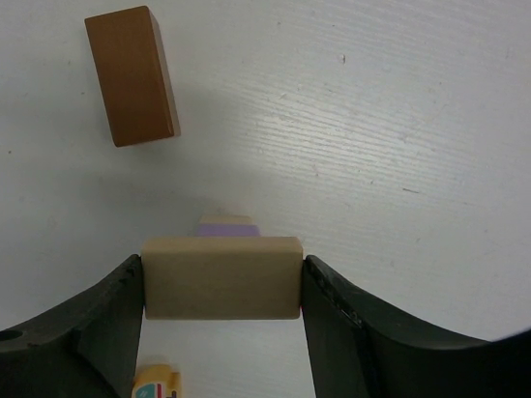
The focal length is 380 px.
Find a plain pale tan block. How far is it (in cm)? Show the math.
Pixel: (198, 277)
Endpoints: (221, 237), (221, 319)
Size in the image = 319 - 237 = 82 px
Physical size: about 3.1 cm
Depth = focal length * physical size / size in the image = 380 * 3.1 / 82 = 14.4 cm
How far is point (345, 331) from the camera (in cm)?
8.7
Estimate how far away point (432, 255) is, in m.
0.220
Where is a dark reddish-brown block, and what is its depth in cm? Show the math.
Pixel: (125, 37)
Endpoints: (118, 12), (149, 140)
Size in the image = sqrt((149 - 118)^2 + (140 - 12)^2) = 132 px
Physical size: about 5.9 cm
Depth = focal length * physical size / size in the image = 380 * 5.9 / 132 = 17.0 cm
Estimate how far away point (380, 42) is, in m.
0.199
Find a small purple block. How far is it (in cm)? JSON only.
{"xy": [216, 227], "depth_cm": 19.8}
